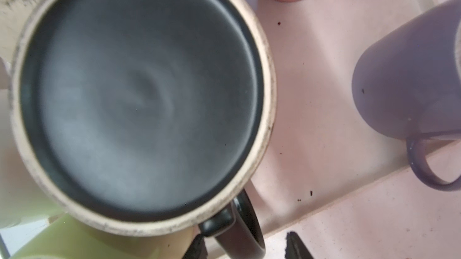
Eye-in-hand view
[request] Is the tray @ (x=311, y=102) still farther away than 2 in along the line the tool tip is pointing?
[reply] Yes
[request] gripper has to go right for the tray @ (x=311, y=102)?
[reply] Yes
[request] In the wrist camera, up or down from the end effector centerline, how far is the tray @ (x=311, y=102) (inches)?
[reply] Estimate: 0.8 in up.
